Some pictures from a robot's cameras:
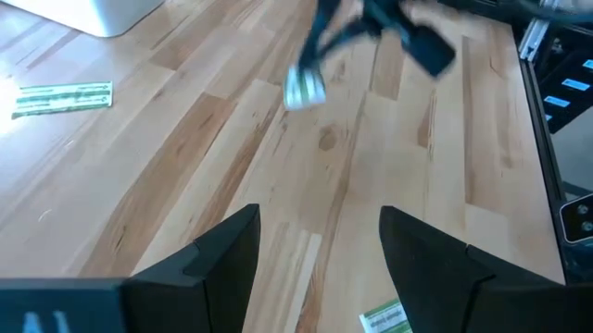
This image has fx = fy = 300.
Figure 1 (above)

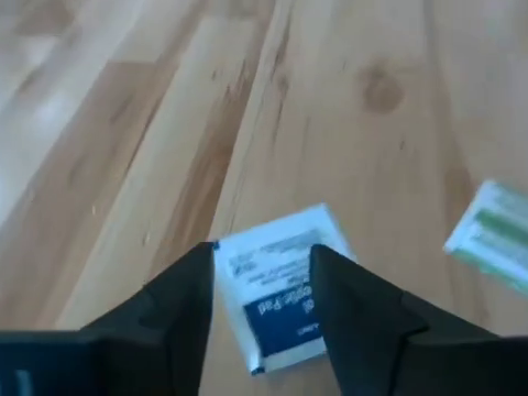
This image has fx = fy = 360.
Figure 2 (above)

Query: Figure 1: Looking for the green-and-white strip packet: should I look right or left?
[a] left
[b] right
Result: a
